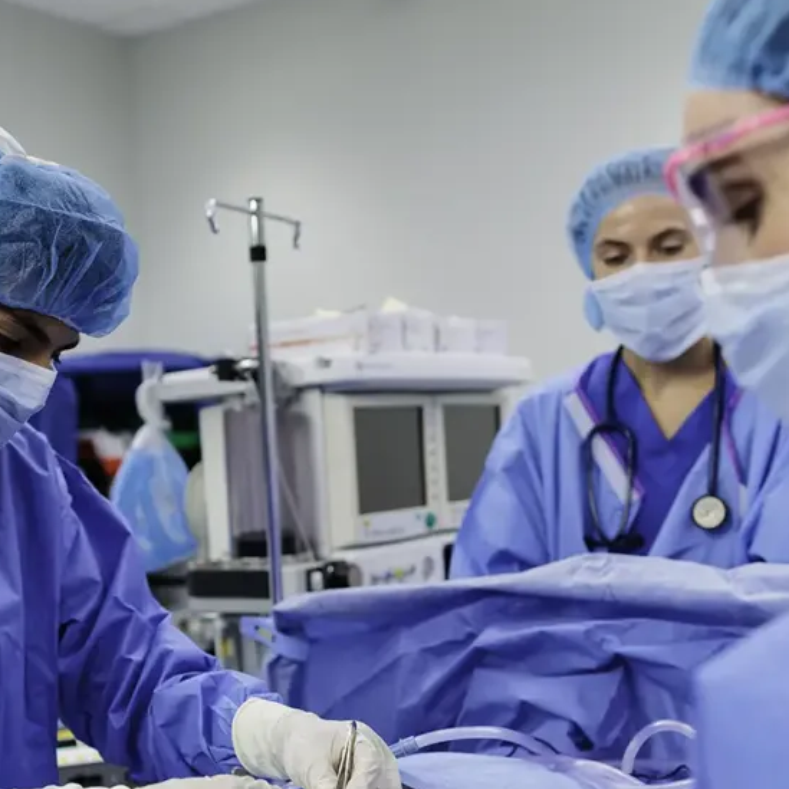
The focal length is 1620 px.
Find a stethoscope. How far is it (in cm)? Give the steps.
Pixel: (631, 463)
Endpoints: (602, 551), (720, 349)
Span in pixels = sqrt((720 - 602)**2 + (551 - 349)**2) = 234 px
Real span ~ 25.4 cm
Distance = focal length * real span / span in pixels = 1620 * 25.4 / 234 = 175.8 cm
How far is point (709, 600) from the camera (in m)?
1.485
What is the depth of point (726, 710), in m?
0.736
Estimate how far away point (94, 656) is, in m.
1.577
